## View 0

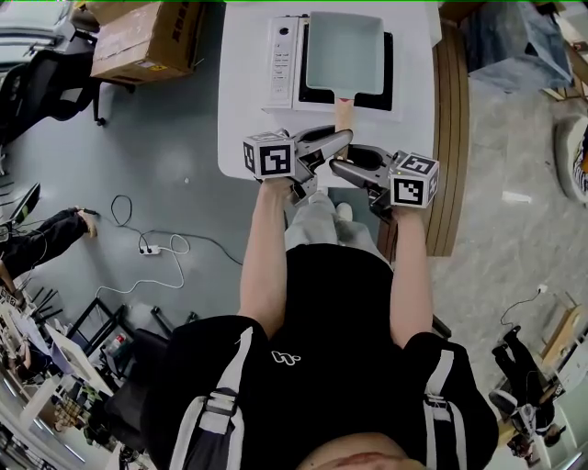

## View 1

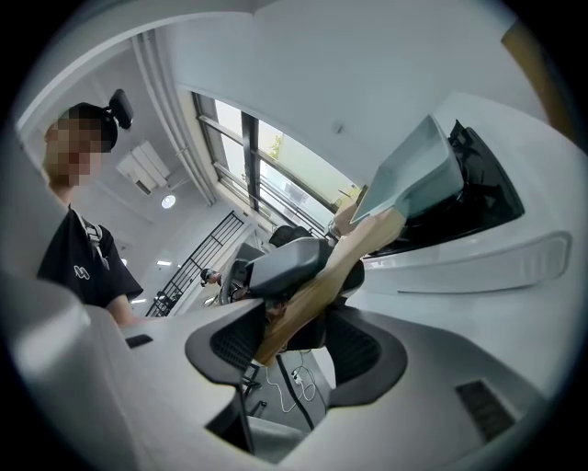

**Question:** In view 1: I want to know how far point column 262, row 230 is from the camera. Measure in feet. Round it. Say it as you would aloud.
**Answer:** Seventeen feet.

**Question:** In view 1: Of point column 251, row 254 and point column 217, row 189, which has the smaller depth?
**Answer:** Point column 251, row 254.

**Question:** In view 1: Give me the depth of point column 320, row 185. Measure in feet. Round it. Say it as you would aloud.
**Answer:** Seven feet.

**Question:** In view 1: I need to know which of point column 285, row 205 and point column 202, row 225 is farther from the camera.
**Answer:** Point column 202, row 225.

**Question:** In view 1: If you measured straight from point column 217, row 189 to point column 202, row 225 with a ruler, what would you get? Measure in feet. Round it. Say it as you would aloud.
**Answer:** Five feet.

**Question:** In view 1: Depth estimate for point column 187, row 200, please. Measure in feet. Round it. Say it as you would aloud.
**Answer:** Sixteen feet.

